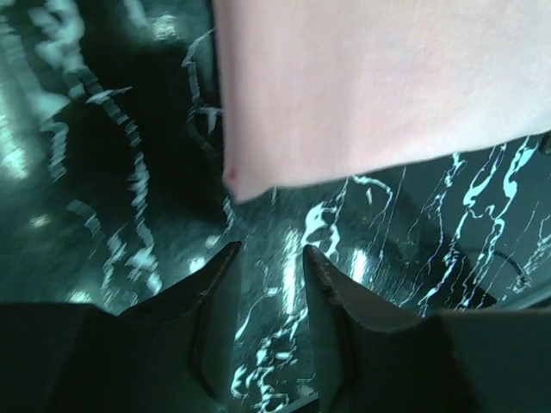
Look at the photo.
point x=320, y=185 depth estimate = 16.9 centimetres
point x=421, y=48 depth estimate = 12.3 centimetres
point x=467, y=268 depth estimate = 29.8 centimetres
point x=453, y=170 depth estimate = 21.1 centimetres
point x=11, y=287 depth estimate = 12.7 centimetres
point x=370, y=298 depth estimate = 8.7 centimetres
